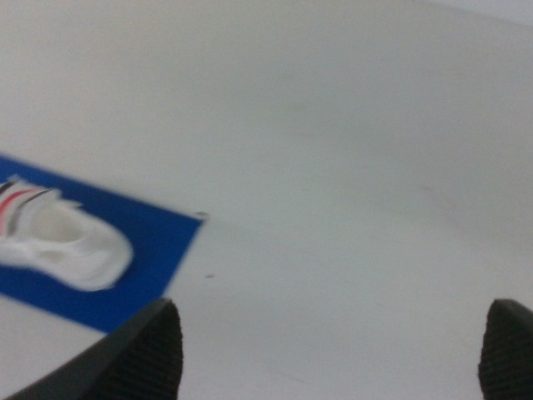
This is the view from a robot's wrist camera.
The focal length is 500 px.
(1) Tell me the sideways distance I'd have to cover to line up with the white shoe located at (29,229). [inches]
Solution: It comes to 7.4 in to the left.
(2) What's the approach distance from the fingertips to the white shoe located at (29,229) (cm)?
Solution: 20.0 cm.
